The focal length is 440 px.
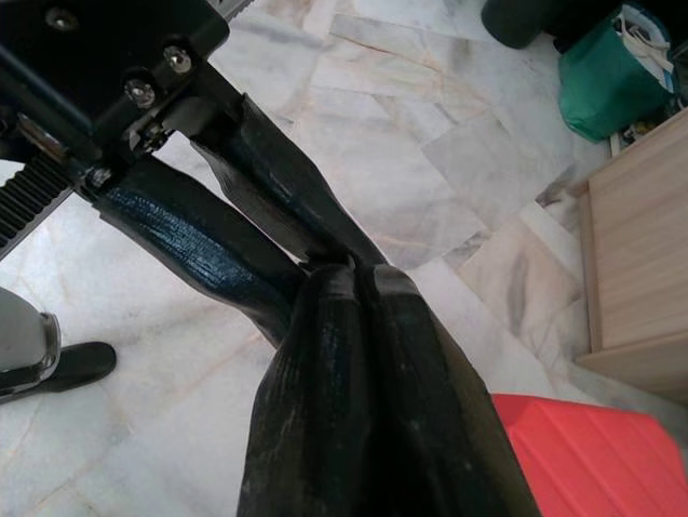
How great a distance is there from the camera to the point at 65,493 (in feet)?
2.236

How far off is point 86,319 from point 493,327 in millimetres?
874

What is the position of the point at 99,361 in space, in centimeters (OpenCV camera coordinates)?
(-41.8, 17.6, 74.9)

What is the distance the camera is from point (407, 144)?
121.5 cm

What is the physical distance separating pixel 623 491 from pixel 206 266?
608 millimetres

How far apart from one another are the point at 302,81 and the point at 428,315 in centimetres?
121.8

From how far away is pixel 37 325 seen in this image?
41.6 cm

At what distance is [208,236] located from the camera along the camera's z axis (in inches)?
3.42

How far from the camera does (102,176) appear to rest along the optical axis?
85mm

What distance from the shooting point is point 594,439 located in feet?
1.711

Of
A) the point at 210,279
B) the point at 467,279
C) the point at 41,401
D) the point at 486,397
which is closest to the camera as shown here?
the point at 486,397

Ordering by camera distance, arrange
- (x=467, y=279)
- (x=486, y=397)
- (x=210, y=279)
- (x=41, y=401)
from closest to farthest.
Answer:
1. (x=486, y=397)
2. (x=210, y=279)
3. (x=41, y=401)
4. (x=467, y=279)

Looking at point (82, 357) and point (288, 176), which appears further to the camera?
point (82, 357)

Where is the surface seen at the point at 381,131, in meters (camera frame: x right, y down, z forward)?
(0.104, -0.350, 1.201)

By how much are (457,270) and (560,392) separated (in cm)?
38.3

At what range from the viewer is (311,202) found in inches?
3.87

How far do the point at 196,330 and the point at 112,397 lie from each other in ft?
0.571

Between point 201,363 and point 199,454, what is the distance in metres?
0.155

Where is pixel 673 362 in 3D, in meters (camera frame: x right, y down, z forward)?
(0.743, 0.235, 0.986)

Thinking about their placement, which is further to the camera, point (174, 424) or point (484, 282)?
point (484, 282)

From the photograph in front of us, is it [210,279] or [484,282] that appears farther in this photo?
[484,282]

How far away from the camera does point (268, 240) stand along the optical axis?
0.092 metres

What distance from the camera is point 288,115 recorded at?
1114 millimetres
